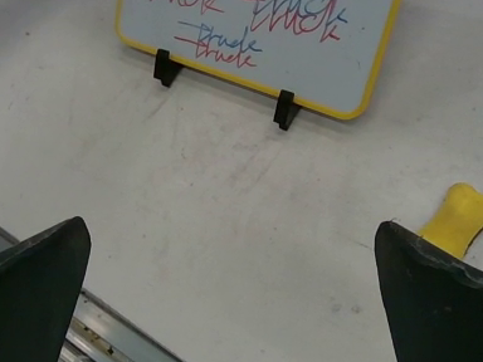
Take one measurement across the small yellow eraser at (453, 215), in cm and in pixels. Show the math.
True span ~ 3.4 cm
Endpoints: (440, 206), (478, 232)
Span in pixels = sqrt((478 - 440)**2 + (232 - 206)**2) = 46 px
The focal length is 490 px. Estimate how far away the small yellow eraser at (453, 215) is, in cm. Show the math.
Depth = focal length * true span / span in pixels = 490 * 3.4 / 46 = 36.2 cm
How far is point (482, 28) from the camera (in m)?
0.467
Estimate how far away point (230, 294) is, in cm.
42.1
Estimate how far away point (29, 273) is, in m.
0.111
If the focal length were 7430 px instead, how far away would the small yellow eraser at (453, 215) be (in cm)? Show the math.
Depth = focal length * true span / span in pixels = 7430 * 3.4 / 46 = 549.2 cm
